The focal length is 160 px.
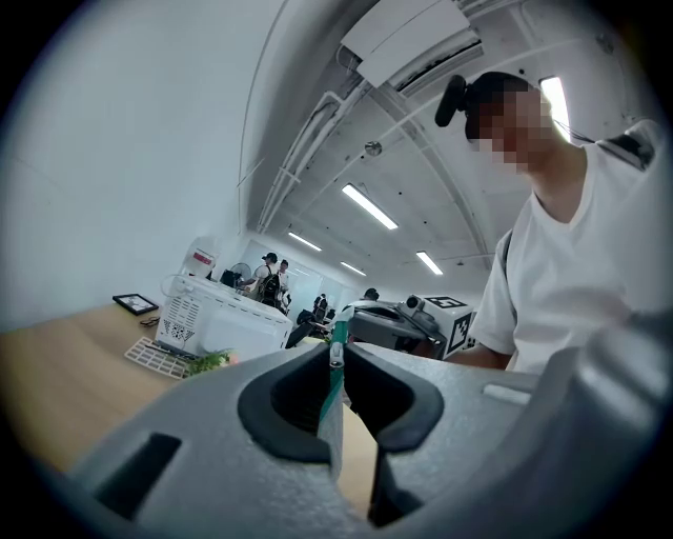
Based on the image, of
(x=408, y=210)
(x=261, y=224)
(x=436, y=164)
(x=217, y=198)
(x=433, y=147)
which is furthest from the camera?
(x=261, y=224)

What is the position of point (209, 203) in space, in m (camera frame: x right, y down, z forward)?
(-1.267, -0.625, 1.284)

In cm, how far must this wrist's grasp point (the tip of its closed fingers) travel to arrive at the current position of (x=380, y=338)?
7.6

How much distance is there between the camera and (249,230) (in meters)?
5.194

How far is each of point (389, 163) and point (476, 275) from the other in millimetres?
4019

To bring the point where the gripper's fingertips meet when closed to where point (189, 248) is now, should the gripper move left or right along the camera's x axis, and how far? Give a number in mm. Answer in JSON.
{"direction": "left", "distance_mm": 1491}

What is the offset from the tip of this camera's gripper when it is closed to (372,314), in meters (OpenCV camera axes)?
(0.035, 0.004, 0.072)

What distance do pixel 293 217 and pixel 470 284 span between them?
6093 millimetres

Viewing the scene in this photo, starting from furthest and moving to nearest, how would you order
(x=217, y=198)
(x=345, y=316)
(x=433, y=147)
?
(x=433, y=147) > (x=217, y=198) > (x=345, y=316)

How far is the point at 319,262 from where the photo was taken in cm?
589.1

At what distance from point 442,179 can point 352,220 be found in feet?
8.967

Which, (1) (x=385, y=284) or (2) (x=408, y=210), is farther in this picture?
(1) (x=385, y=284)

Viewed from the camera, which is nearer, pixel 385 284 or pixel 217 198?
pixel 217 198

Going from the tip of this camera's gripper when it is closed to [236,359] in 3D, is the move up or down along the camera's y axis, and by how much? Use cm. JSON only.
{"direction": "down", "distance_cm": 23.2}

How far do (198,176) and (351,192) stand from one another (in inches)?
78.90

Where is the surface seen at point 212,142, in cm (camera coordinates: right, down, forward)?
(-82.4, -82.5, 73.7)

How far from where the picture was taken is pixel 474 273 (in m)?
3.834

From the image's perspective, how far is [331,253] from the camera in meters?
6.076

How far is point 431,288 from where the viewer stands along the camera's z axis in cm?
455.1

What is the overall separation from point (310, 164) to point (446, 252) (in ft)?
14.079

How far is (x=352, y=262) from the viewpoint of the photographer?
6256 mm

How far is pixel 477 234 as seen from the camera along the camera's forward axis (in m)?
2.728

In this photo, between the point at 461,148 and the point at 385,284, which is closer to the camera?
the point at 461,148

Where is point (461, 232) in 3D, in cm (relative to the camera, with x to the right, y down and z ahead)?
(297.2, -81.1, 318.2)

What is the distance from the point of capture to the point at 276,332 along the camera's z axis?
0.549m

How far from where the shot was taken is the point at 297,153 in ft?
5.985

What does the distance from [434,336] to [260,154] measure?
104.86 inches
